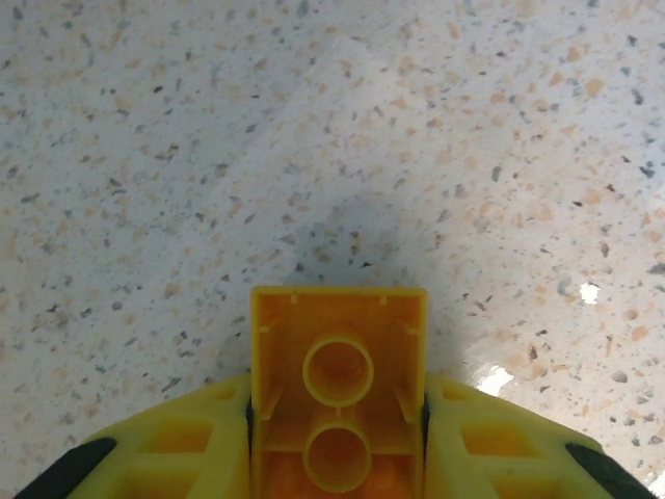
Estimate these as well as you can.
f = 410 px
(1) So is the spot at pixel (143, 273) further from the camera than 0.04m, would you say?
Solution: Yes.
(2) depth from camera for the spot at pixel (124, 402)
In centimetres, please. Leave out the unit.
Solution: 9.7
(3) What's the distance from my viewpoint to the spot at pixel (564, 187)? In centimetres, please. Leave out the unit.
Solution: 9.3
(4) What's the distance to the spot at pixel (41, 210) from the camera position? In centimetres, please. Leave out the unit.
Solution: 9.6
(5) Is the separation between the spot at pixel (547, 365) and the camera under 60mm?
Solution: No.
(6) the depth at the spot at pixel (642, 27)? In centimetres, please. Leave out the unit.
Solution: 9.1
